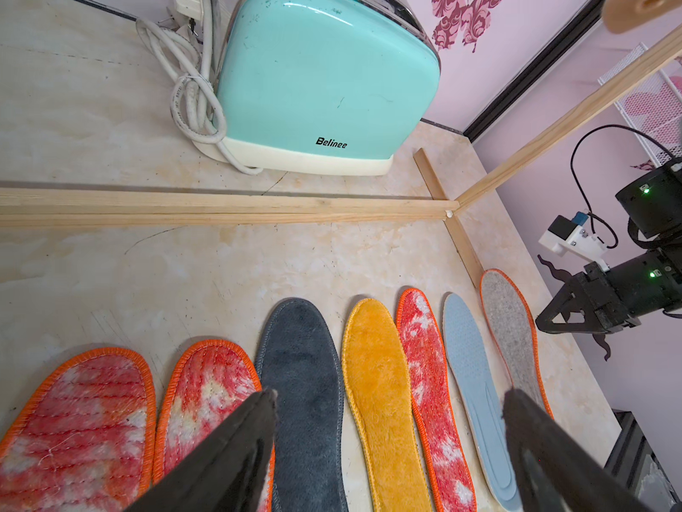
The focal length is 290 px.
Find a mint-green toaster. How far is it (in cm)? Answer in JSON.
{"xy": [331, 71], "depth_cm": 27.3}
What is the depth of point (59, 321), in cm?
19.4
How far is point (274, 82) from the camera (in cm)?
26.1
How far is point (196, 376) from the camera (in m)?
0.217
